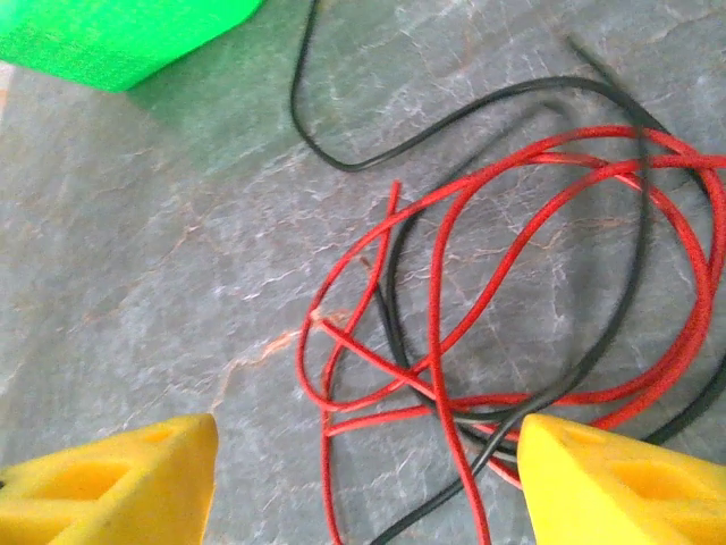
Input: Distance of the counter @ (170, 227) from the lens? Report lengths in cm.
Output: 27.5 cm
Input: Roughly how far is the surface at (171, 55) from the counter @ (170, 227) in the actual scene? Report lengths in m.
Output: 0.118 m
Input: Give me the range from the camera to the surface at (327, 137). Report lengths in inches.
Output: 8.3 in
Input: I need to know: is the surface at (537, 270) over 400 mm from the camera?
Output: no
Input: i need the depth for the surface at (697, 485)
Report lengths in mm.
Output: 64 mm
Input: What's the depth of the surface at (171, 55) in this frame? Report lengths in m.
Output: 0.292 m
